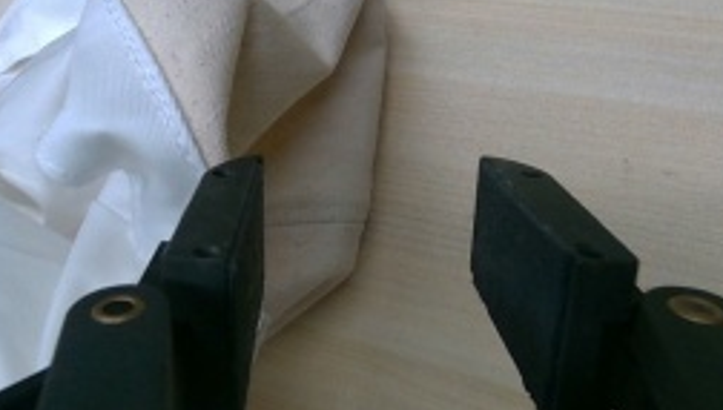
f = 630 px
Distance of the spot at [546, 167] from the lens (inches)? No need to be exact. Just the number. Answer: 7
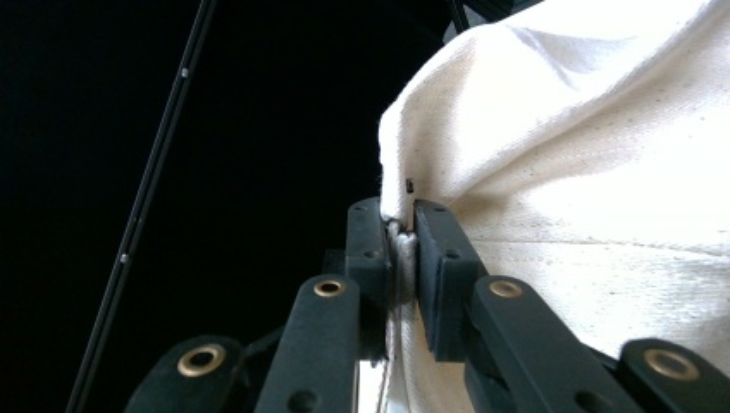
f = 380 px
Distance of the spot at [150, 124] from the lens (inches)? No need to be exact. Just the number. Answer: 38
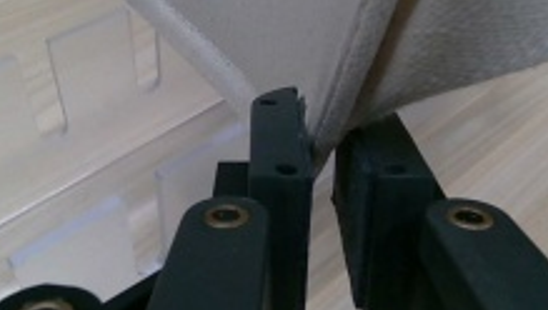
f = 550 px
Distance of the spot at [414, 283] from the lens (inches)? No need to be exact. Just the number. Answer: 3
